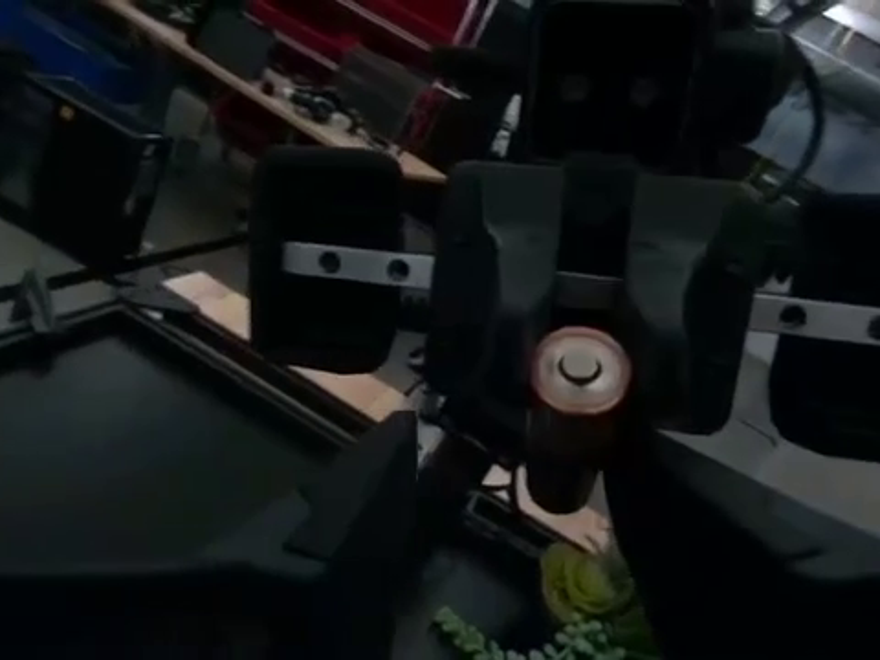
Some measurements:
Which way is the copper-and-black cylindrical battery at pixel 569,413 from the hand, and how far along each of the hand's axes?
7 millimetres to the right / 15 millimetres up / 19 millimetres back.
